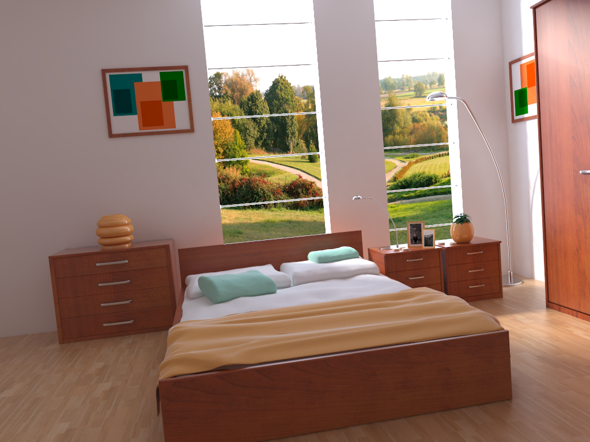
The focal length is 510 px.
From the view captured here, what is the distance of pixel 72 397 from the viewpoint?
257 centimetres

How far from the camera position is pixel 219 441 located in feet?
6.38

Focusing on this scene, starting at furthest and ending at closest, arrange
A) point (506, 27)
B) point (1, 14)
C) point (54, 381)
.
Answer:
point (506, 27) > point (1, 14) > point (54, 381)

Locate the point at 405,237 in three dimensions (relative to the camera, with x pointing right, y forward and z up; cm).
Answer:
(137, 636, -20)

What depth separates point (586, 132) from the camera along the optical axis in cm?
296

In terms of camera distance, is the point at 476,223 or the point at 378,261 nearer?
the point at 378,261

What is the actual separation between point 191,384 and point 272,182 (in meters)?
4.48

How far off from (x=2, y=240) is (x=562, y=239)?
3.93m

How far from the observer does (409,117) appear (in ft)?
20.4

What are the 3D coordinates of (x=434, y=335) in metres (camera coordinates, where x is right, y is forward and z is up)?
(0.58, 2.12, -0.48)

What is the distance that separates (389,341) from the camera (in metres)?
2.09

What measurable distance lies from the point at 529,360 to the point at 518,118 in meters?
2.45

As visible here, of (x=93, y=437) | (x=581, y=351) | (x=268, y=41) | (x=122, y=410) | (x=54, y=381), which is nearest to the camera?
(x=93, y=437)

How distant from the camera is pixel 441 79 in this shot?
614 cm

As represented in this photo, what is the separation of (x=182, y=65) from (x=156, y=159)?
76 cm

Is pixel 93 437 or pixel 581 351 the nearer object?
pixel 93 437

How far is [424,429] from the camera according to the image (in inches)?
77.4

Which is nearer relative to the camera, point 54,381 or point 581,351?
point 581,351

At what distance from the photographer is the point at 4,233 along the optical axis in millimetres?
3824

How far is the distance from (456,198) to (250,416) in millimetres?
3204

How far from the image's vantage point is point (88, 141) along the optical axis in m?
3.89

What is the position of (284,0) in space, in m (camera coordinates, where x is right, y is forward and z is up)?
(-0.12, 6.13, 2.65)

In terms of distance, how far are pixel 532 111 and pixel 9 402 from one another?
4102 millimetres
